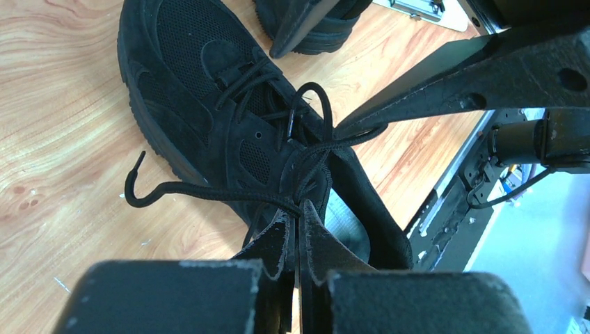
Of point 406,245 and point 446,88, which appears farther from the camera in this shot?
point 406,245

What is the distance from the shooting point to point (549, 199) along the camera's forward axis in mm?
559

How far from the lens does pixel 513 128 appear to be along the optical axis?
16.79 inches

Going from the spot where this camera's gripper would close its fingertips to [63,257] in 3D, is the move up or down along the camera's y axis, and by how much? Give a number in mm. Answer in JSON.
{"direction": "down", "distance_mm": 43}

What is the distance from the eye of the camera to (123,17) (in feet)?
0.620

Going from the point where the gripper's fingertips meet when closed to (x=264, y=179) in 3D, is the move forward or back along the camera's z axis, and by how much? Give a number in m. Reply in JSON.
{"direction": "forward", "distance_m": 0.043}

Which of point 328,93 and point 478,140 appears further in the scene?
point 478,140

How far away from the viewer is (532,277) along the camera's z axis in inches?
20.37

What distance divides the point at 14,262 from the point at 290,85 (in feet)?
0.700

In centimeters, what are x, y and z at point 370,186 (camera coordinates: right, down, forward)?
(5.2, 1.2, 22.3)

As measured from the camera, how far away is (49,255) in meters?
0.201

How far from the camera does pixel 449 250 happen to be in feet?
1.327

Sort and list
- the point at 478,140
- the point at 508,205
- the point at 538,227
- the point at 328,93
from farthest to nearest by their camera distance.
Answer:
the point at 538,227 → the point at 508,205 → the point at 478,140 → the point at 328,93

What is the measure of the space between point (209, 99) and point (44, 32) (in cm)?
12.7

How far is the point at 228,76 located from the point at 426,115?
0.123 m

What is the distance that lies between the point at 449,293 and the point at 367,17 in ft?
1.225

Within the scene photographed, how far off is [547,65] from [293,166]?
12.9 centimetres

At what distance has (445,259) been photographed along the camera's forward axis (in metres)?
0.400

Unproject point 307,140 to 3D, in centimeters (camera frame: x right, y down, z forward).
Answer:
(0.5, -1.9, 18.8)

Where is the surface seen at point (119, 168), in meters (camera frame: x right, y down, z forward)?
(-0.135, -0.001, 0.222)

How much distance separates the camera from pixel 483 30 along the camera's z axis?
138 millimetres

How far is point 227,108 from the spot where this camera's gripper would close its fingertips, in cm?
8.1

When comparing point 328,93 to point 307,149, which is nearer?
point 307,149

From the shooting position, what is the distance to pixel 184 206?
0.802 ft

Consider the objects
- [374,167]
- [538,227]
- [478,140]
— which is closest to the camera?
[374,167]

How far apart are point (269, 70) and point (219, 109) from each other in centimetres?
4.2

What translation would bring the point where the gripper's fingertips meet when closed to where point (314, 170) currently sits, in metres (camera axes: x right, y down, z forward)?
(0.010, -0.017, 0.029)
